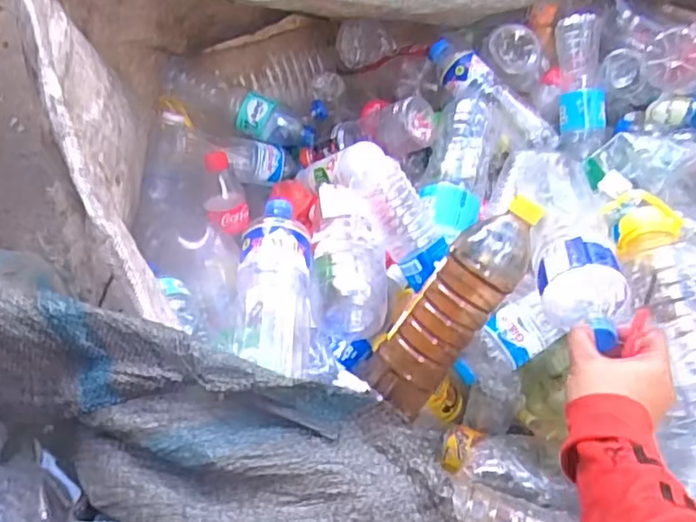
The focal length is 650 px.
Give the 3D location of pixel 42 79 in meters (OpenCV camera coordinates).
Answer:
(-0.246, -0.147, 0.521)

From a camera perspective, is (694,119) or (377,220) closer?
(377,220)

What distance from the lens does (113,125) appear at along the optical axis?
66.4cm

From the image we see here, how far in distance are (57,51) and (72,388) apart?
31.8 centimetres

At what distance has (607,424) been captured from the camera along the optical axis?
450mm

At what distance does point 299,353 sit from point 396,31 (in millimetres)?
542

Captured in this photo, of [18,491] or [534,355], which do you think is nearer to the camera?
[18,491]

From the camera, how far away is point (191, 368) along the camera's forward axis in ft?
1.357

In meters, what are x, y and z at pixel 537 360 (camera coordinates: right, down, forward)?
(0.217, 0.114, 0.738)

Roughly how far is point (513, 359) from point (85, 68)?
0.532 metres

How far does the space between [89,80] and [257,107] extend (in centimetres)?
26.0

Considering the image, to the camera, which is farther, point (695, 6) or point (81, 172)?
point (695, 6)

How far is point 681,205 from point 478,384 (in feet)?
1.142

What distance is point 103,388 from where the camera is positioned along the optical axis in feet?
1.407

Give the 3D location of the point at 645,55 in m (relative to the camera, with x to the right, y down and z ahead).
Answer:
(0.360, -0.248, 0.779)

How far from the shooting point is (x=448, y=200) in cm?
74.9

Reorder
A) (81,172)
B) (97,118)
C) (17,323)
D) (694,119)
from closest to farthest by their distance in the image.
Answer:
(17,323) < (81,172) < (97,118) < (694,119)

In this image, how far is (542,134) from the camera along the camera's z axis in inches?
31.19

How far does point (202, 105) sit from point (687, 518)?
0.735m

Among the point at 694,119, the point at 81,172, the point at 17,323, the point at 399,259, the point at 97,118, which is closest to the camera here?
the point at 17,323

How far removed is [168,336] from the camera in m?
0.422

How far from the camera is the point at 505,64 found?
33.39 inches

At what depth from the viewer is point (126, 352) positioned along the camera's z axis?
0.434 meters
